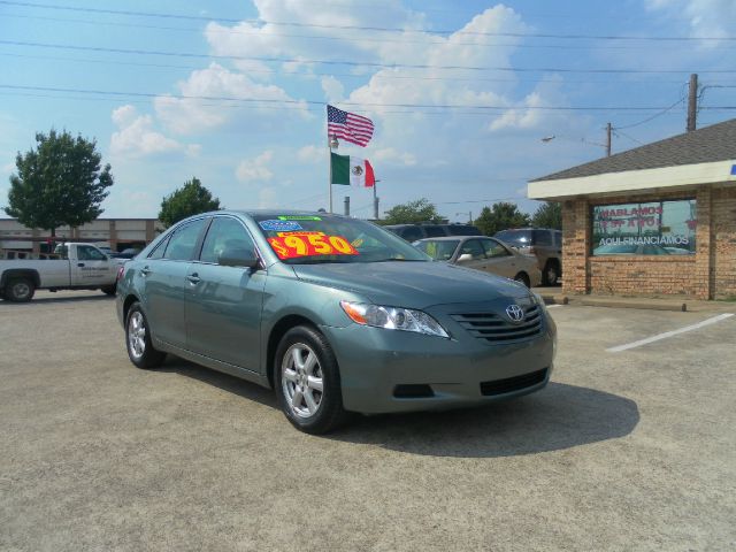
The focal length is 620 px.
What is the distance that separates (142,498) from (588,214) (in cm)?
1211

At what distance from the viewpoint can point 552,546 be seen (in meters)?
2.67

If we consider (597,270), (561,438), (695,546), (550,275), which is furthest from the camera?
(550,275)

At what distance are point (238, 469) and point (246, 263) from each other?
5.30ft

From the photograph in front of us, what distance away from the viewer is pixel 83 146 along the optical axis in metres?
36.4

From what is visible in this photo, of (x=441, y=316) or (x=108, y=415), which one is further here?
(x=108, y=415)

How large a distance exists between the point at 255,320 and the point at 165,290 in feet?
5.40

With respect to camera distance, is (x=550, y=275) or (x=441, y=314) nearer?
(x=441, y=314)

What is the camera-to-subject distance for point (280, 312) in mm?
4324

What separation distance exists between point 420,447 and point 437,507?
2.69ft

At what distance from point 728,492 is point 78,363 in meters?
6.20

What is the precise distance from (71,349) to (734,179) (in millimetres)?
10914

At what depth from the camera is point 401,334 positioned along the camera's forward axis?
376 centimetres

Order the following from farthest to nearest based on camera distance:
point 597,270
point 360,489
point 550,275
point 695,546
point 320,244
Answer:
point 550,275 → point 597,270 → point 320,244 → point 360,489 → point 695,546

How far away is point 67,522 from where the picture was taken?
2.95 metres

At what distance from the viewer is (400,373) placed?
3734mm

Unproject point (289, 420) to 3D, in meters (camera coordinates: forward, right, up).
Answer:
(4.32, -0.55, -1.00)

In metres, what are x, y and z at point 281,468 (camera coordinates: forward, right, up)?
(3.57, -0.50, -1.10)

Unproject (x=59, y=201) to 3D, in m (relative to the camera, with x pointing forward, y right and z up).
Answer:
(35.16, -17.41, 4.18)

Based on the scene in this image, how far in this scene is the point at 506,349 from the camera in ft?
12.9

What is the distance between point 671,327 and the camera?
29.6 ft

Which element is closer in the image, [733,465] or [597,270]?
[733,465]

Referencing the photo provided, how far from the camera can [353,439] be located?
13.2 ft
